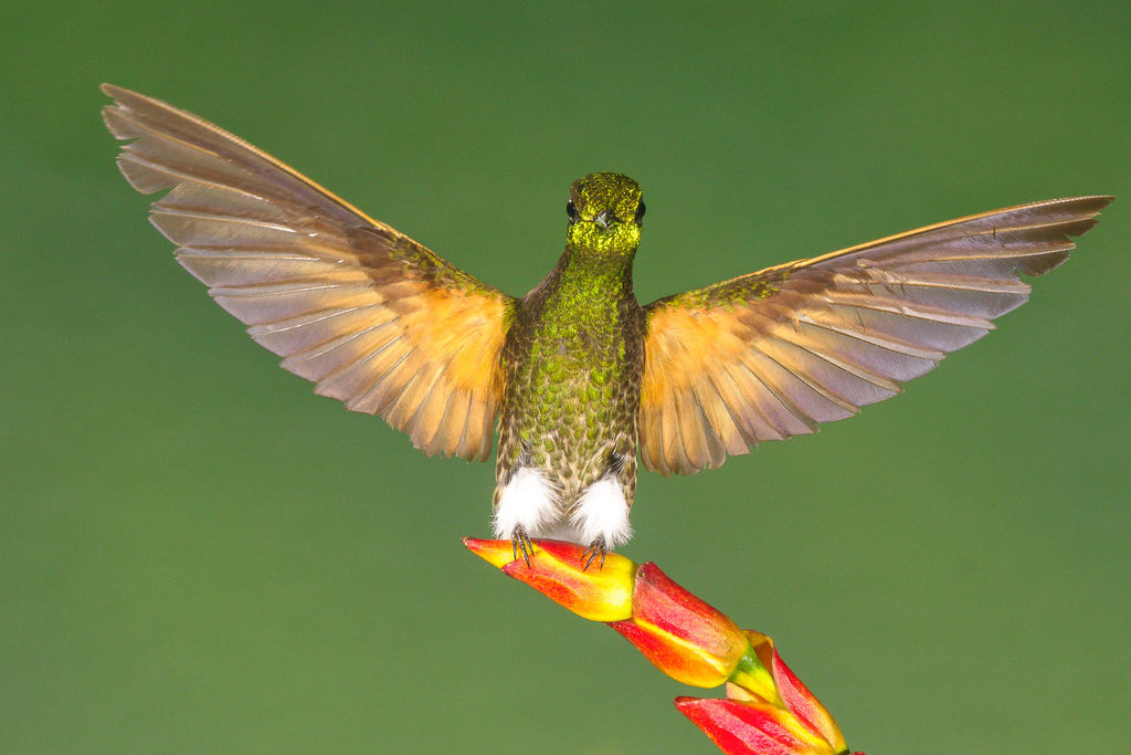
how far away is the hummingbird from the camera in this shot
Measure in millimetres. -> 214
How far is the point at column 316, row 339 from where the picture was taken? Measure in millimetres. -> 221
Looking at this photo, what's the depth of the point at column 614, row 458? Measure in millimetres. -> 226
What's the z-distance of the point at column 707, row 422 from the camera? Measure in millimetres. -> 232
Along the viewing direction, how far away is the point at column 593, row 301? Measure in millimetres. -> 213
